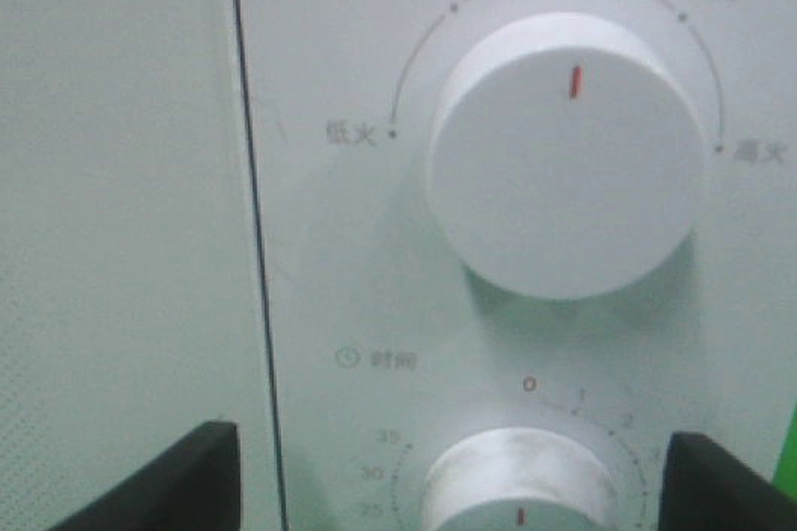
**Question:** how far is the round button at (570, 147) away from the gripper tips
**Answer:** 56 mm

